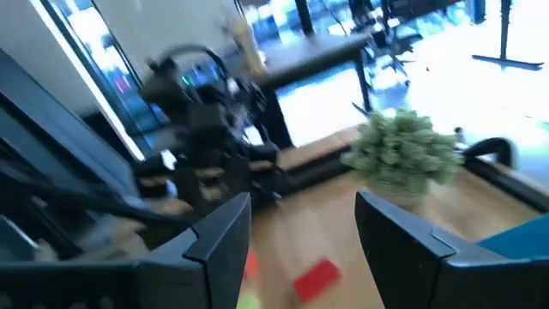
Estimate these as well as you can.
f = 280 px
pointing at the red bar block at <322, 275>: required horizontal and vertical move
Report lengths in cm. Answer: 4.6 cm right, 21.8 cm down
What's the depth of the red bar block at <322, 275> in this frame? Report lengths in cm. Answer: 36.2 cm
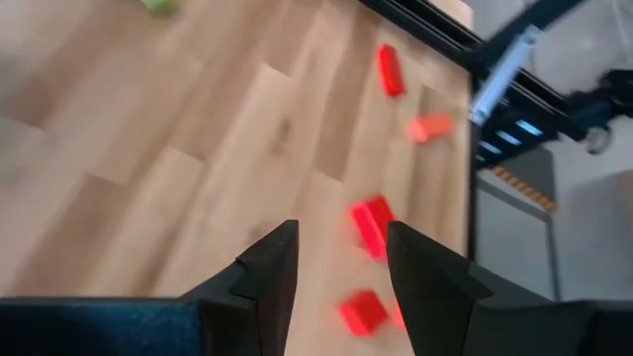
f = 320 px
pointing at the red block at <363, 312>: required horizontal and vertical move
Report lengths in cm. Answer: 3.0 cm right, 15.4 cm down
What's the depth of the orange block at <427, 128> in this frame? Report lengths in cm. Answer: 43.1 cm
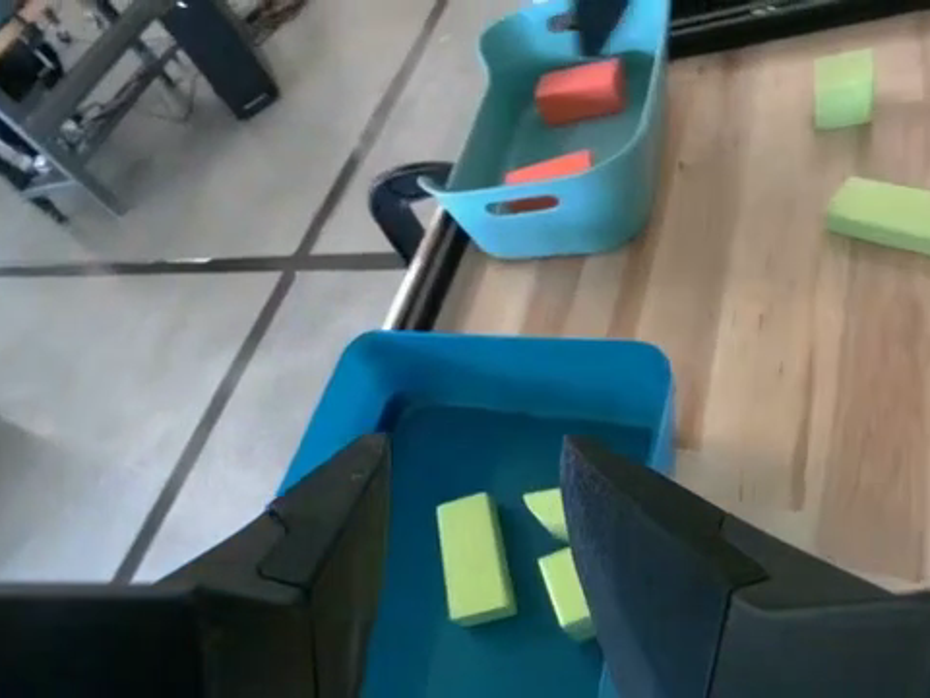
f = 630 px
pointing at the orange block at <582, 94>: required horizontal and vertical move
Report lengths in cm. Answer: 10.4 cm right, 8.0 cm up
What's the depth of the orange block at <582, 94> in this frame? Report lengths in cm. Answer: 47.1 cm
